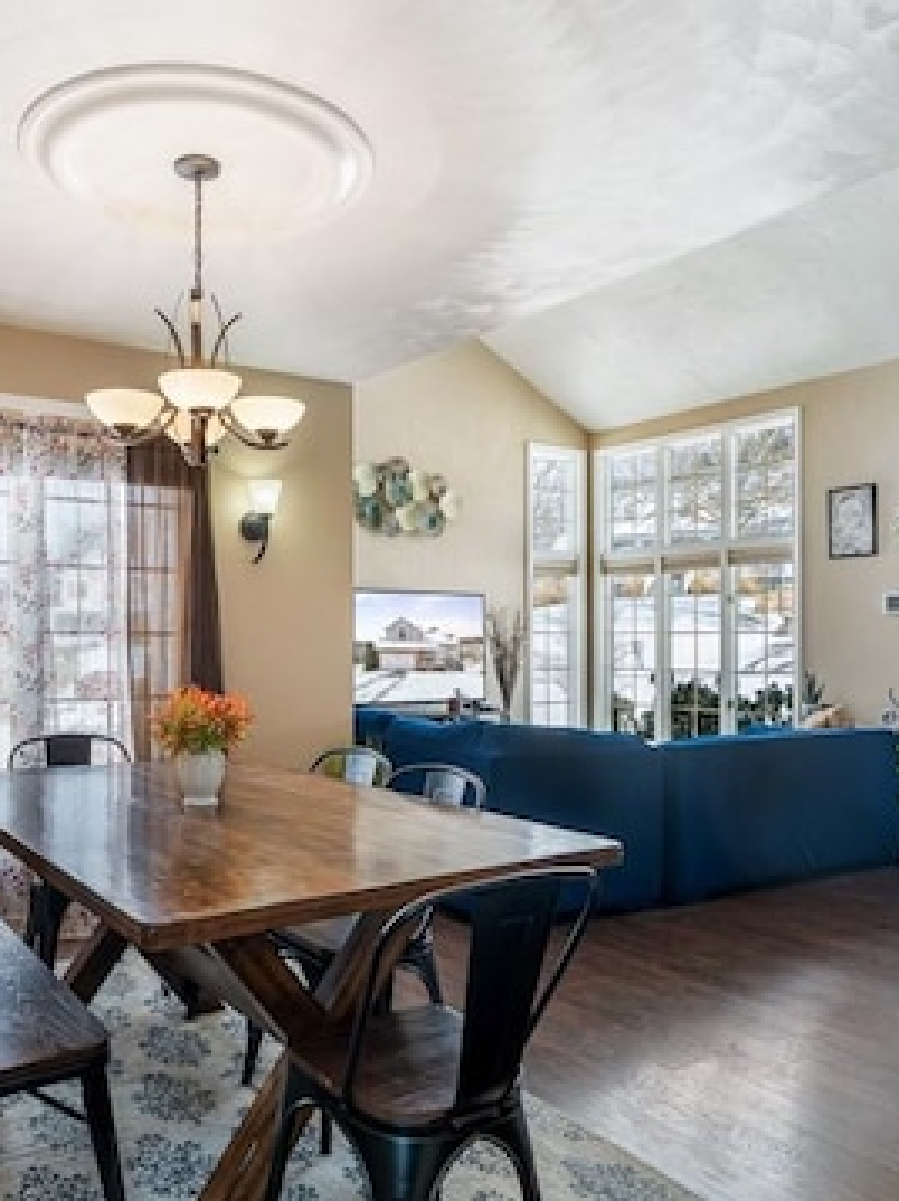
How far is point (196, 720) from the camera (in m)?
2.619
